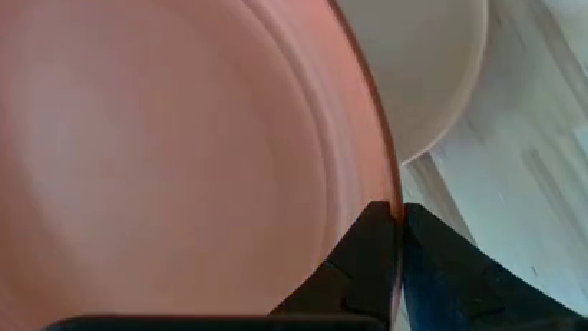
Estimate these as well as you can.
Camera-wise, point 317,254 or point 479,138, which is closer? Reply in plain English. point 317,254
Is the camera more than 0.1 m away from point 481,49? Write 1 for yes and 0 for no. 1
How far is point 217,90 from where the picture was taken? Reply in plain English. The depth is 0.137 m.
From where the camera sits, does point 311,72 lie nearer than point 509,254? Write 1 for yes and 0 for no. 1
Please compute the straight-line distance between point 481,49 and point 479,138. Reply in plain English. Roughly 0.053 m in a straight line.
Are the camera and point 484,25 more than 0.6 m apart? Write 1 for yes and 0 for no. 0
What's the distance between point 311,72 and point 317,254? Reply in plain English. Roughly 0.051 m.
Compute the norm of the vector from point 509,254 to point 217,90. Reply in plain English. I'd say 0.207 m.
